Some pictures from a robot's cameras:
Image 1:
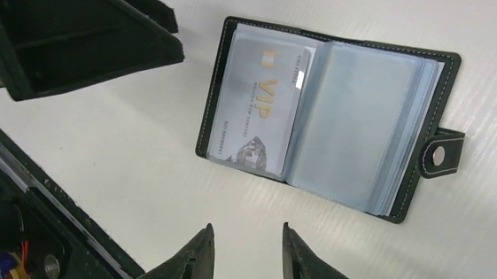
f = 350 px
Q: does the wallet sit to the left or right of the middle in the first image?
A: right
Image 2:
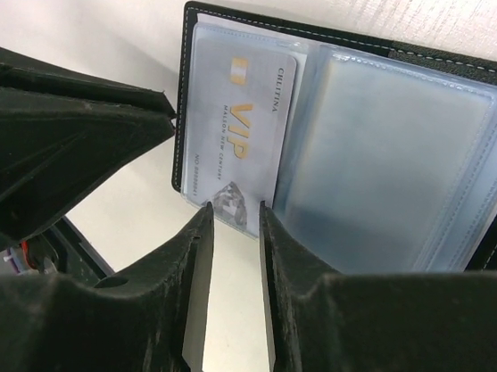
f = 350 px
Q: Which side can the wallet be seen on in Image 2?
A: right
